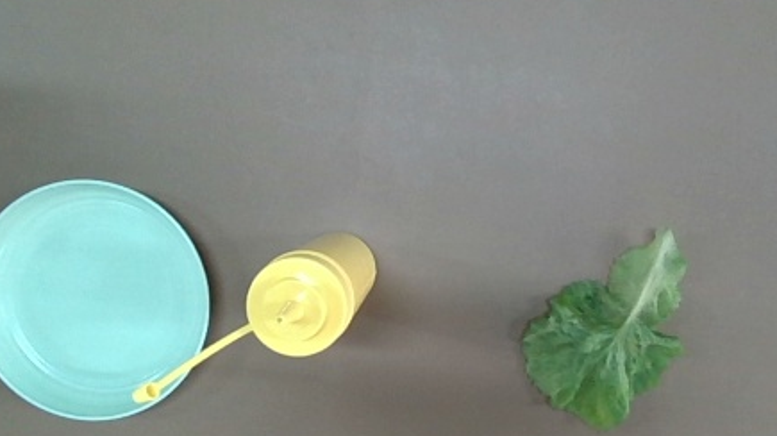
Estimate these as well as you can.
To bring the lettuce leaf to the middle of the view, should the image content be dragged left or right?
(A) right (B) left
(B) left
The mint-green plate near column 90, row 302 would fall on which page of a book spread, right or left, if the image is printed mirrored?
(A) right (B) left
(A) right
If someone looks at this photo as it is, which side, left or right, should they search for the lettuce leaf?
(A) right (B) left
(A) right
